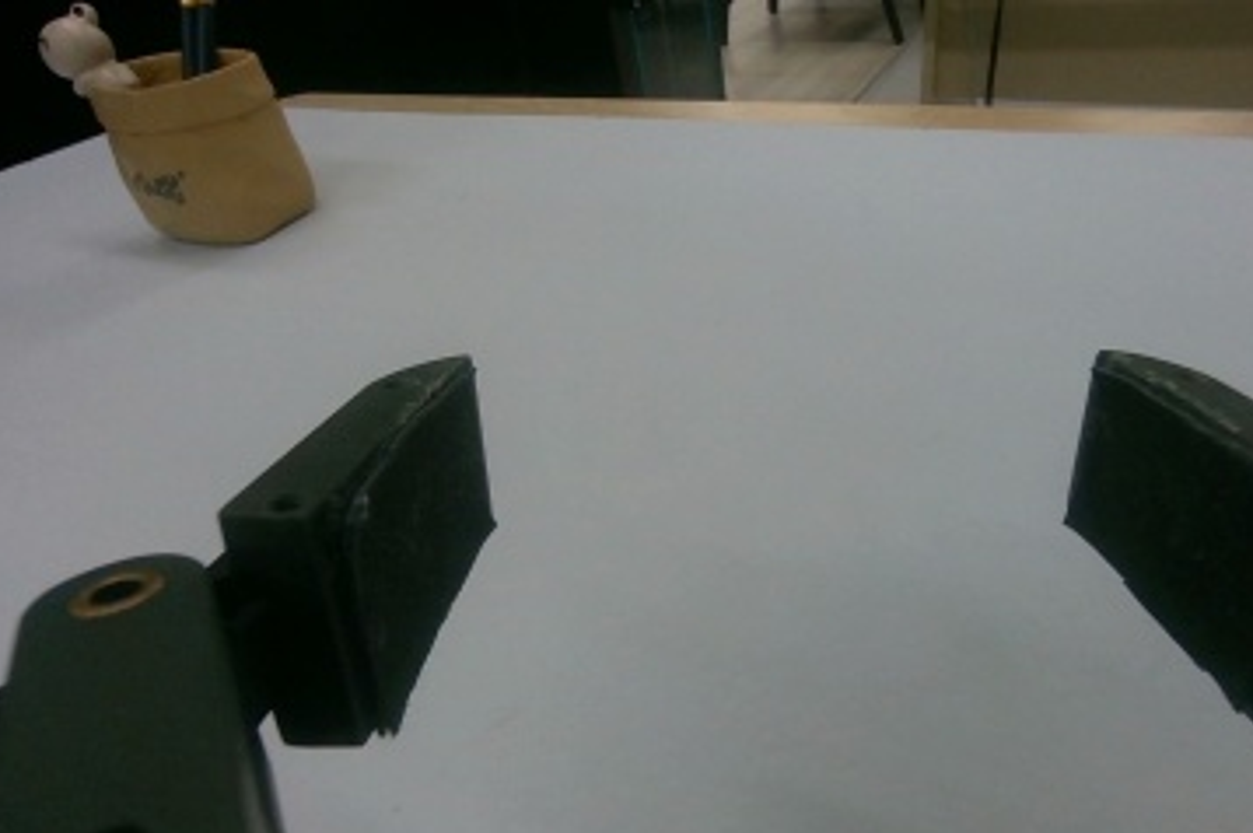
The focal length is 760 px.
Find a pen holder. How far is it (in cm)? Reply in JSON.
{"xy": [211, 162], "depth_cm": 35.4}
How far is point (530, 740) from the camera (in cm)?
16.0
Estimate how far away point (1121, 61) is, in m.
1.359
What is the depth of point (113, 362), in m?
0.301
